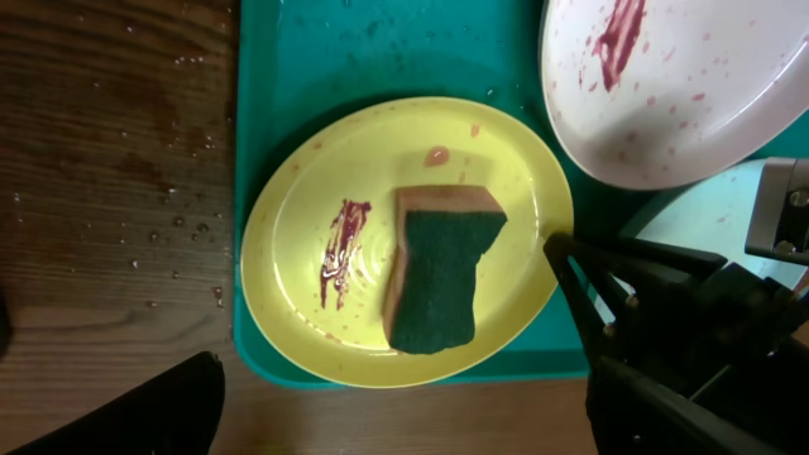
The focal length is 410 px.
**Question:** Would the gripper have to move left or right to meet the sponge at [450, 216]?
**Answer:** right

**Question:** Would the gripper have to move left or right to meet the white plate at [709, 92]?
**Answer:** right

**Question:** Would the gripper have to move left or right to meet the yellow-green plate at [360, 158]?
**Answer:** left

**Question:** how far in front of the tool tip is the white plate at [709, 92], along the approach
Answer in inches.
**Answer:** 6.7

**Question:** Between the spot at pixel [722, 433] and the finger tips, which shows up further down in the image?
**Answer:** the spot at pixel [722, 433]

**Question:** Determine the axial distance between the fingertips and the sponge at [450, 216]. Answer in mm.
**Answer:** 116

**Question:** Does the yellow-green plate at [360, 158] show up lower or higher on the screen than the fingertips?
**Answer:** higher

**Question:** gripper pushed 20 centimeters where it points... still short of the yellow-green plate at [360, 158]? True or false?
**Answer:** false

